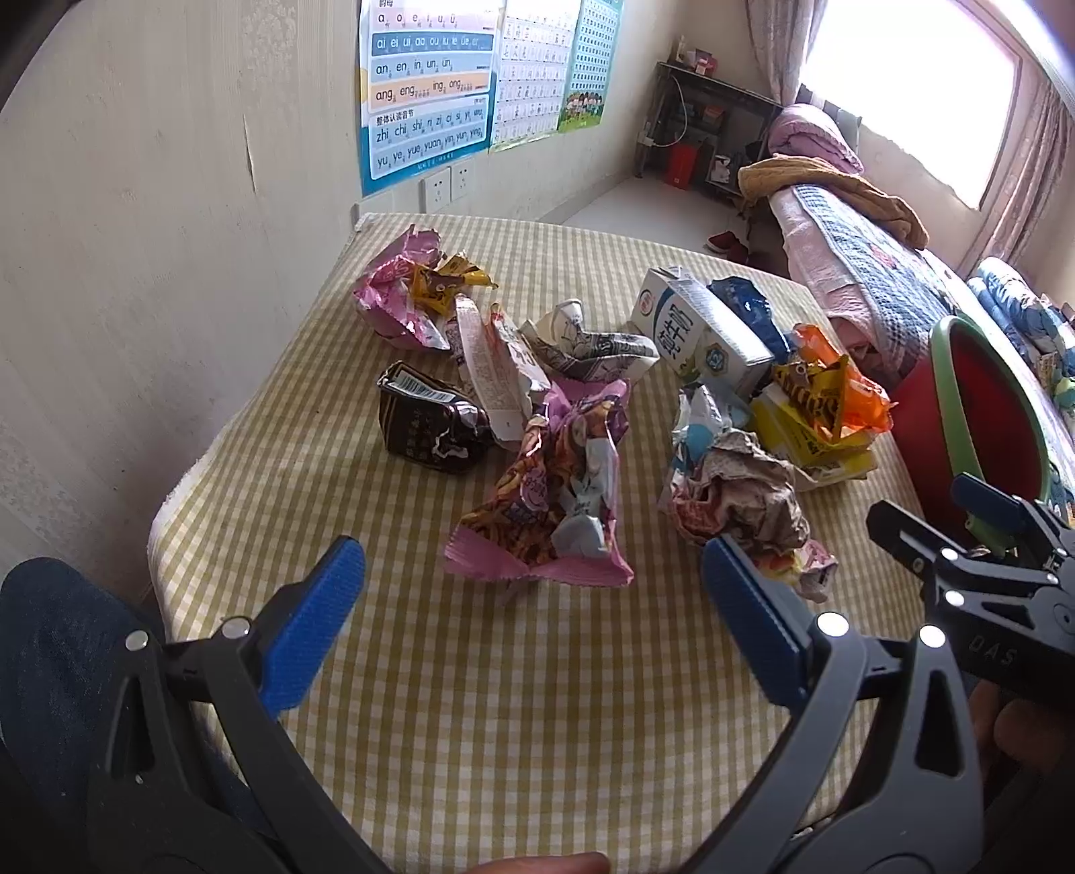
- Planning a pinch grasp on the brown pouch: how wide is it? Answer in millimetres.
- 65mm
- What's the spatial distance between the brown pouch at [431, 431] and the pink wrapper at [545, 498]? Answer in millimetres.
- 73mm
- Please determine how far apart the checked desk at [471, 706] and the crumpled paper wad at [746, 498] are. Answer in millimetres.
- 153mm
- Camera-wise, the milk carton or the pink wrapper, which is closer?
- the pink wrapper
